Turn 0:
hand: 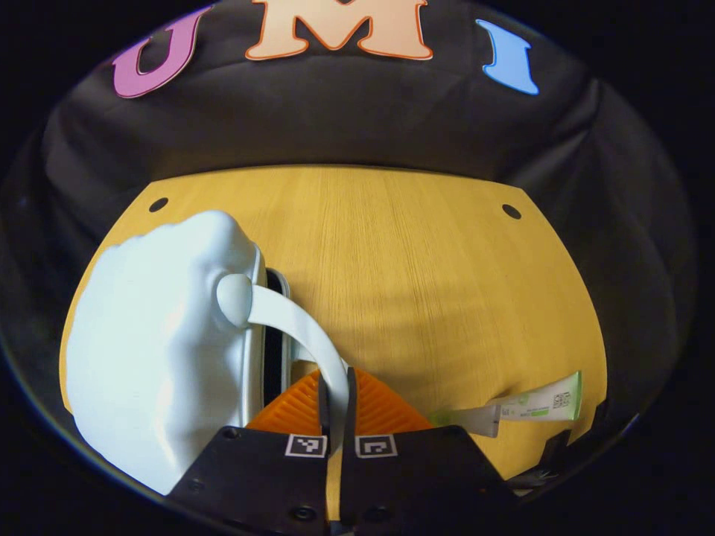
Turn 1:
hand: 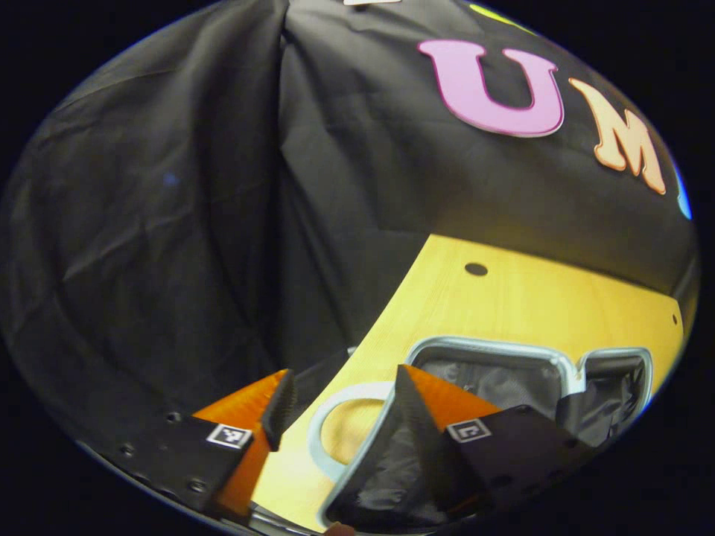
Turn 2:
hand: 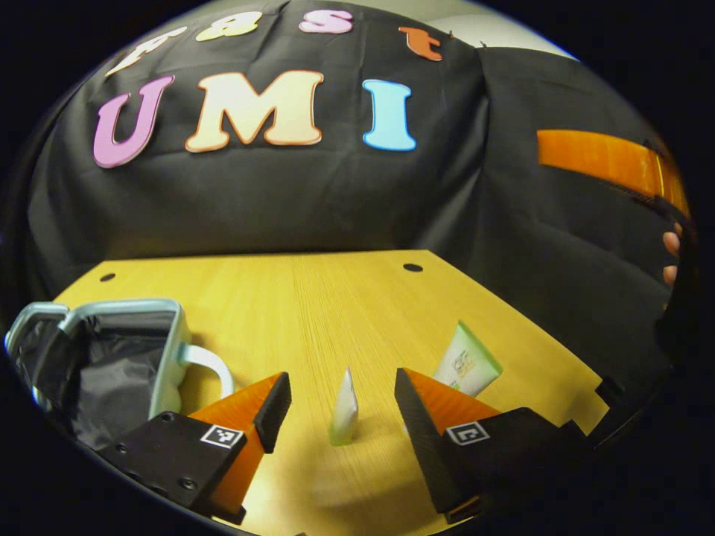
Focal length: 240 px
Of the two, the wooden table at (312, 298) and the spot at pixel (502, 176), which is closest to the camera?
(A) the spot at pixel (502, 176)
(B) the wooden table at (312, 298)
B
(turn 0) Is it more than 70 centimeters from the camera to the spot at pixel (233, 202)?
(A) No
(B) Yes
A
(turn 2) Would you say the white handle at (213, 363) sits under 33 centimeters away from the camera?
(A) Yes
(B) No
A
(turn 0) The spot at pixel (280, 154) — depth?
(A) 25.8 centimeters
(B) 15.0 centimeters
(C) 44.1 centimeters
C
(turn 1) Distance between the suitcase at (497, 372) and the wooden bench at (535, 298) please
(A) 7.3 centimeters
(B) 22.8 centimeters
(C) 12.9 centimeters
B
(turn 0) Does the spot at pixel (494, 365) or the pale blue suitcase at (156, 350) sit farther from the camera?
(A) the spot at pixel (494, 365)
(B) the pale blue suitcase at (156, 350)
A
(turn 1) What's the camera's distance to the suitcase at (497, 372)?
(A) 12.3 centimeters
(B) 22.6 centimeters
B
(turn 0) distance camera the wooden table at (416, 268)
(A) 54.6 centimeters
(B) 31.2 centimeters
B
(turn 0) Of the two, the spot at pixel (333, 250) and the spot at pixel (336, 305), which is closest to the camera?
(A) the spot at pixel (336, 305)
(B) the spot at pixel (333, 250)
A
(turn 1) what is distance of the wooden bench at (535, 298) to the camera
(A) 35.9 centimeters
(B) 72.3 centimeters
A
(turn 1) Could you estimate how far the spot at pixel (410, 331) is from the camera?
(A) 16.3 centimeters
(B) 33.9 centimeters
B
